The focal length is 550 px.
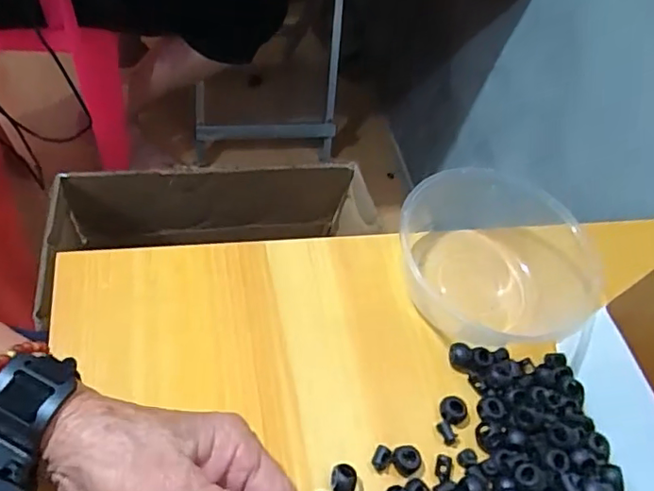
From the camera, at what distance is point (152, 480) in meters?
0.246

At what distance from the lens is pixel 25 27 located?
2.355ft

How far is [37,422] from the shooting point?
0.842ft

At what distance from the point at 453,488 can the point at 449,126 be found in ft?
2.882

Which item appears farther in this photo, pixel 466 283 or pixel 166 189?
pixel 166 189

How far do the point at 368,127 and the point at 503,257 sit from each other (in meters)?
0.824

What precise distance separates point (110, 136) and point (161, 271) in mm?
706

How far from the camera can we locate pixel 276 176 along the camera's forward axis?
0.779 metres

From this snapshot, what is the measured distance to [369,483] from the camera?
0.358 meters

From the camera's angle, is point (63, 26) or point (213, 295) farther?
point (63, 26)

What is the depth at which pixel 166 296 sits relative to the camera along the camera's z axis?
39.5 cm

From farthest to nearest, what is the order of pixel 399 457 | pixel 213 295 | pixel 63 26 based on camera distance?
pixel 63 26, pixel 213 295, pixel 399 457

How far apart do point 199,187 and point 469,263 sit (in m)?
0.427

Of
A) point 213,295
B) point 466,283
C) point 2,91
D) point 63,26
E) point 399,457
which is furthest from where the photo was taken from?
point 2,91

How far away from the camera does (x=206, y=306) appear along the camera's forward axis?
394 millimetres

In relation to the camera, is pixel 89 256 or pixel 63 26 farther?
pixel 63 26

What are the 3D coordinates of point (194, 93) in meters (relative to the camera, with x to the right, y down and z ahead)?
(-0.238, -0.273, 0.960)

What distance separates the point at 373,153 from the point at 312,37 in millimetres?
291

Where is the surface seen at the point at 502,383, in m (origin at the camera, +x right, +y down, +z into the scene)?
(0.118, 0.094, 0.395)

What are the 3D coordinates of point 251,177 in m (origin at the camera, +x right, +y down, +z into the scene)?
(-0.107, -0.095, 0.763)

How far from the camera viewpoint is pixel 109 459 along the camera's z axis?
254mm

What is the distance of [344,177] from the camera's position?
811 mm

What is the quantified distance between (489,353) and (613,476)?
0.102 m
